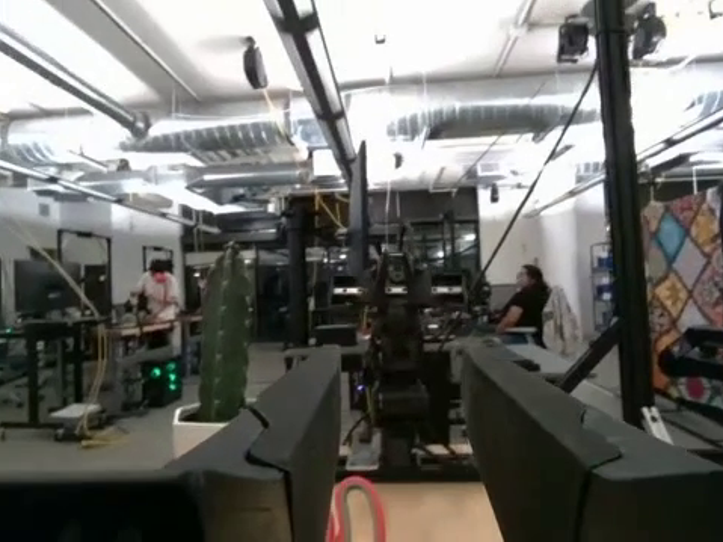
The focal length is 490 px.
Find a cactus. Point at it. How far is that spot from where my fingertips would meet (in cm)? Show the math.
Where the fingertips would meet: pixel (396, 361), depth: about 11.0 cm
Cactus: pixel (228, 314), depth: about 67.7 cm
Forward = object depth - fingertip depth = 67.7 - 11.0 = 56.7 cm
Right of the fingertips: about -18.0 cm
Down from the fingertips: about 3.5 cm
Distance = sqrt(forward^2 + right^2 + down^2) = sqrt(56.7^2 + (-18.0)^2 + 3.5^2) = 59.6 cm
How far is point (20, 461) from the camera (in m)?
3.693
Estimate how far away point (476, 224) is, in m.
5.616
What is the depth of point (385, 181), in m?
5.489
